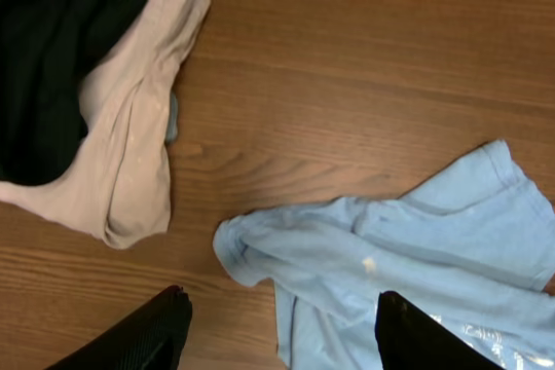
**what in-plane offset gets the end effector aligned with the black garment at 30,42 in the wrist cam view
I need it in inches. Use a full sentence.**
The in-plane displacement between the gripper axis and the black garment at 30,42 amounts to 6 inches to the left and 2 inches up.

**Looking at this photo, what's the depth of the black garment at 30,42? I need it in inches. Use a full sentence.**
The distance between the lens and the black garment at 30,42 is 8 inches.

